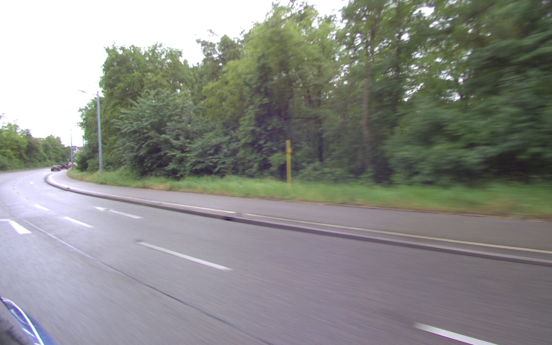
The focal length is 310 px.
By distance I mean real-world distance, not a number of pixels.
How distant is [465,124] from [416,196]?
3.36 metres

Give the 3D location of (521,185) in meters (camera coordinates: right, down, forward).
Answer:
(6.83, 0.36, 8.63)

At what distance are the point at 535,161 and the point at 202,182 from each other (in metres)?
15.6

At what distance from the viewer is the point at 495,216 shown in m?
7.47

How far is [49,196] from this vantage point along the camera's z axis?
2039cm

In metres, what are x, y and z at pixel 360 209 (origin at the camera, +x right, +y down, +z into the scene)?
(2.60, 1.10, 9.59)

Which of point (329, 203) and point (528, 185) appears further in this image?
point (329, 203)

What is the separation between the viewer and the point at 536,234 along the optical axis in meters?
5.79

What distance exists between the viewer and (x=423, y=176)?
10.2m

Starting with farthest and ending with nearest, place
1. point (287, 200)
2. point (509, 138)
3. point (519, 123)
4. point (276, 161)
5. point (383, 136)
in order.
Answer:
point (276, 161), point (383, 136), point (287, 200), point (509, 138), point (519, 123)

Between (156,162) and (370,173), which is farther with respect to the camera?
(156,162)

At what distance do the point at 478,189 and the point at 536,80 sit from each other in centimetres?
389

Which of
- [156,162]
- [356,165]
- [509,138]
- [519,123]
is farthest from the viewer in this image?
[156,162]

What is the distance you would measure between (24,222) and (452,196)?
516 inches

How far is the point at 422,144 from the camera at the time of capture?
10.8m

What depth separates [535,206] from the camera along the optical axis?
7237mm

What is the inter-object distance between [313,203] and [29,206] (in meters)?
14.2

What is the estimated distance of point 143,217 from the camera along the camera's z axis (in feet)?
34.4

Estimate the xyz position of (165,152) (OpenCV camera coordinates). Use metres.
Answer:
(-8.25, -1.47, 23.27)

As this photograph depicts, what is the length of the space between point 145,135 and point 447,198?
21.9 m

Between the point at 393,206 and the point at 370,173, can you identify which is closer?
the point at 393,206

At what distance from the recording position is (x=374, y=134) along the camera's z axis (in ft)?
47.2

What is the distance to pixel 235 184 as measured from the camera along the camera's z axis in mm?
14923
